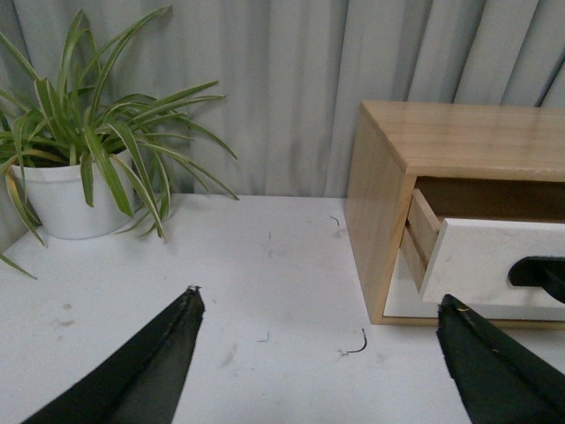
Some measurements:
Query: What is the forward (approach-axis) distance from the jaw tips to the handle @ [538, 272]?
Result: 135 mm
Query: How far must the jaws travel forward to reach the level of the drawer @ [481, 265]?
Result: 141 mm
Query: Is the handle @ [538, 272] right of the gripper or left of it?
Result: Right
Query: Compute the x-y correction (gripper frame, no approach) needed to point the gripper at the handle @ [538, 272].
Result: 190 mm right and 103 mm down
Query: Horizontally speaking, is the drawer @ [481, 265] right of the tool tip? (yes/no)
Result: Yes
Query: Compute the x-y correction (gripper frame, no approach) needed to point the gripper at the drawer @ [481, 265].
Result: 148 mm right and 101 mm down
